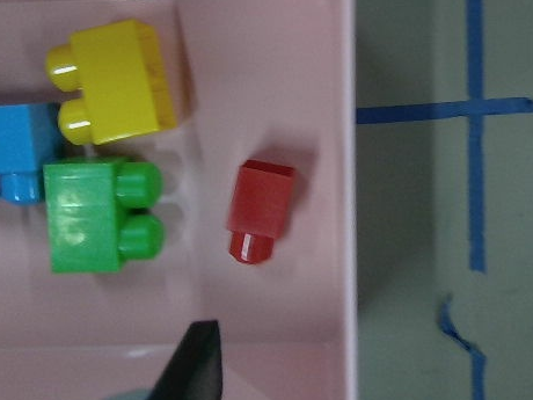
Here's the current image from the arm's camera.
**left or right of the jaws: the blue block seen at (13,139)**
left

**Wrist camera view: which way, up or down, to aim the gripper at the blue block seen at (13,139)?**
up

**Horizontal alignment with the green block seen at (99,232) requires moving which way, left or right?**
left

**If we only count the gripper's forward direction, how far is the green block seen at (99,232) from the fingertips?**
about 14.3 cm

